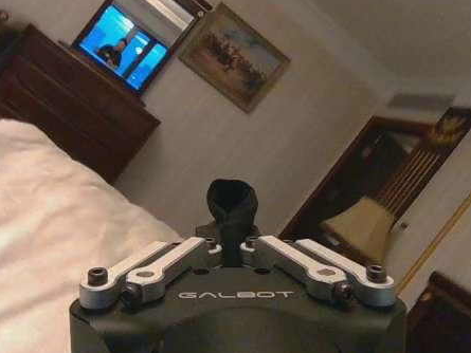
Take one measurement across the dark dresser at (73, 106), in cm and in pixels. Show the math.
True span ≈ 109.6 cm
Endpoints: (7, 61), (138, 150)
Span in pixels = √((138 − 7)² + (150 − 61)²) = 158 px
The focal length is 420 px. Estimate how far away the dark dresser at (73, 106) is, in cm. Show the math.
Depth = focal length × true span ÷ span in pixels = 420 × 109.6 ÷ 158 = 291.3 cm
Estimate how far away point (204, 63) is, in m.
3.548
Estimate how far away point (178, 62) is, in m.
3.513
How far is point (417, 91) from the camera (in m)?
3.510
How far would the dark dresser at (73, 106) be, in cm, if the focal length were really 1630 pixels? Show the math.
Depth = focal length × true span ÷ span in pixels = 1630 × 109.6 ÷ 158 = 1130.7 cm
